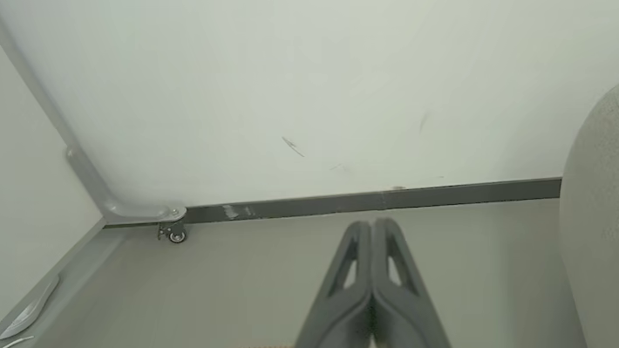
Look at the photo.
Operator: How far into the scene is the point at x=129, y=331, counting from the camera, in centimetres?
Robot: 78.6 centimetres.
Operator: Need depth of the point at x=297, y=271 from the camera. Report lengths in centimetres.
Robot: 79.3 centimetres.
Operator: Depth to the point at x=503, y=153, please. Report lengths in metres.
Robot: 0.734 metres.
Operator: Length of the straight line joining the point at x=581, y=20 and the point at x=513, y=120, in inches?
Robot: 6.7 inches.
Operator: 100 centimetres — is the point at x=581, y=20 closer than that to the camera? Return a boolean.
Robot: True
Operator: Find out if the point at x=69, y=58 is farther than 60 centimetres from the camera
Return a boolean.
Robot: True
